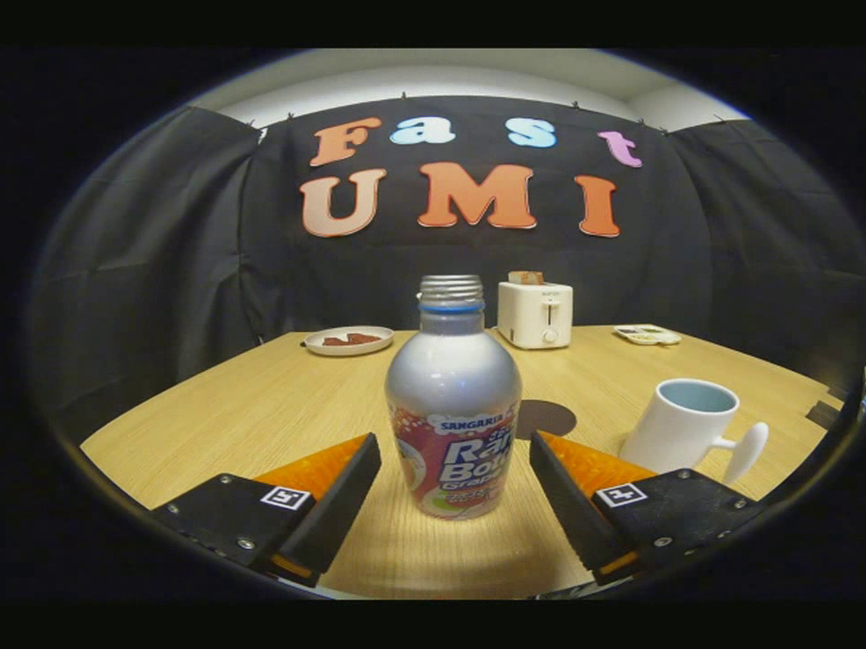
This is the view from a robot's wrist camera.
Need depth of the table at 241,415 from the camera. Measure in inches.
11.6 inches
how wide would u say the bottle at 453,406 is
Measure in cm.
6.4 centimetres
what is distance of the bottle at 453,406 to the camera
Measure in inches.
4.8 inches
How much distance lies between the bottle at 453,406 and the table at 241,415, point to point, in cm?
32.1 centimetres
